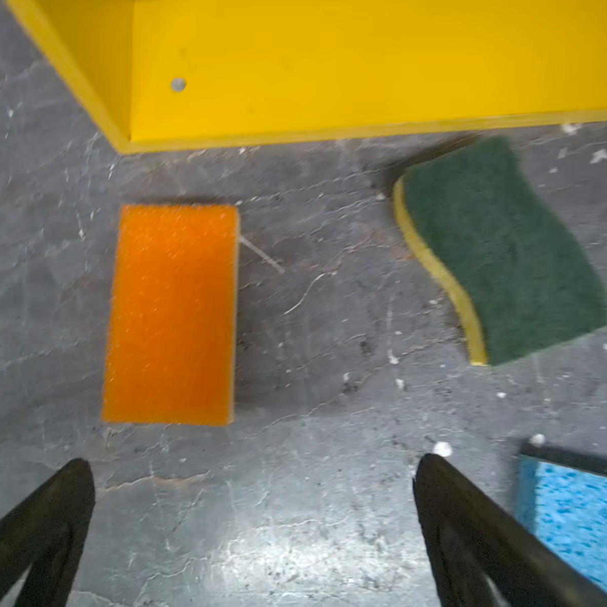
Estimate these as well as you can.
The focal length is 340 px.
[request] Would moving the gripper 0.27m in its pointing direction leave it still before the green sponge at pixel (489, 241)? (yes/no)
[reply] No.
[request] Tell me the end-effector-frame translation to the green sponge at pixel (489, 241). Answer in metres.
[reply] 0.126 right / 0.028 up / 0.111 forward
